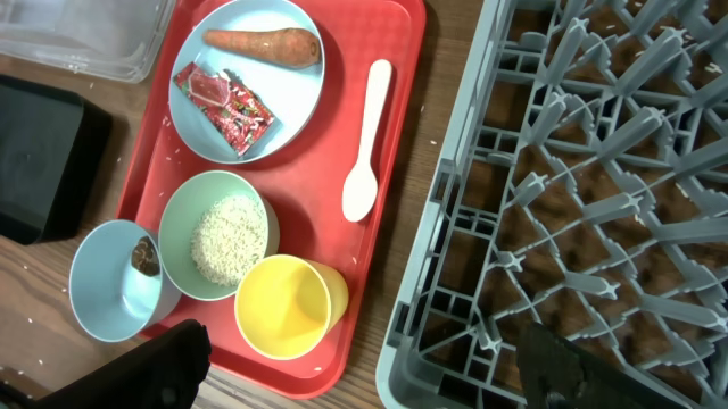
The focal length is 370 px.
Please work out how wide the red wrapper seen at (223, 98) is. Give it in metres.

0.054 m

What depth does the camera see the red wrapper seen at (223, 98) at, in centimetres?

40.2 cm

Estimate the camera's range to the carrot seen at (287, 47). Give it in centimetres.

35.7 cm

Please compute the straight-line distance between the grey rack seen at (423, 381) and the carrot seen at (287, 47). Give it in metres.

0.319 m

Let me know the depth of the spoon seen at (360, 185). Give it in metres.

0.343 m

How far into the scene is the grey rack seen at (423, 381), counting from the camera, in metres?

0.274 m

